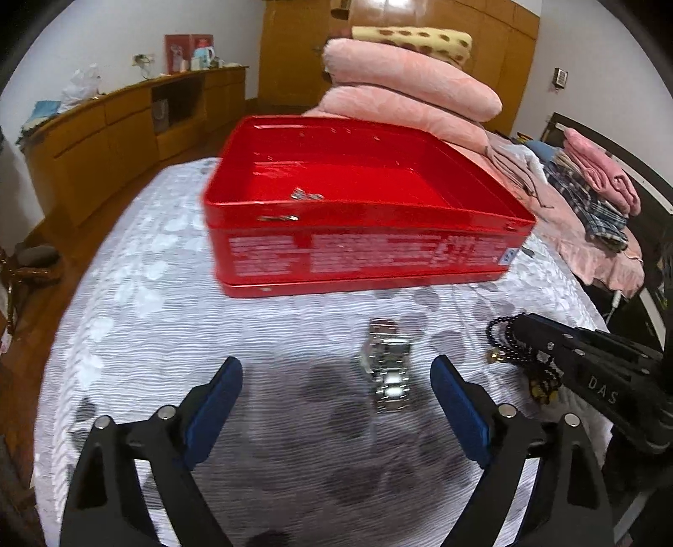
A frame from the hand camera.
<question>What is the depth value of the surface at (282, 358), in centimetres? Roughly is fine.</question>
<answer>14 cm</answer>
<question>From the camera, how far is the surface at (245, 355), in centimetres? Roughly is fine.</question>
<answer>13 cm</answer>
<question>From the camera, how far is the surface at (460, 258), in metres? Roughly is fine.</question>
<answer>0.17 m</answer>
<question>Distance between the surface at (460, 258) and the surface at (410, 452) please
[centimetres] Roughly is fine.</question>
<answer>13 cm</answer>
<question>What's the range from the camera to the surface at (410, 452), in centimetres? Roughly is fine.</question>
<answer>11 cm</answer>
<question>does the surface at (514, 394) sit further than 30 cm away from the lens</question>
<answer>No</answer>
